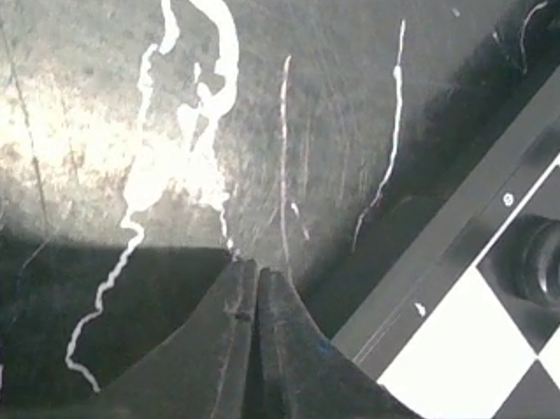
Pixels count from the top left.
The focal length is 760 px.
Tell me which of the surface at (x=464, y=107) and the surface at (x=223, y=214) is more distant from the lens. The surface at (x=464, y=107)
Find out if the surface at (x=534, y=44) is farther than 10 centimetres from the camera Yes
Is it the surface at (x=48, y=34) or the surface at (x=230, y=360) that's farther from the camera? The surface at (x=48, y=34)
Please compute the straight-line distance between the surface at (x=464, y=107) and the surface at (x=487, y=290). 4.2 centimetres
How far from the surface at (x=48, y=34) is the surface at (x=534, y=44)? 11.5 centimetres
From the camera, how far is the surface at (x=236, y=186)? 14.7 centimetres
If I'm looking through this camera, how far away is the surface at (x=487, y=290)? 17.3 centimetres
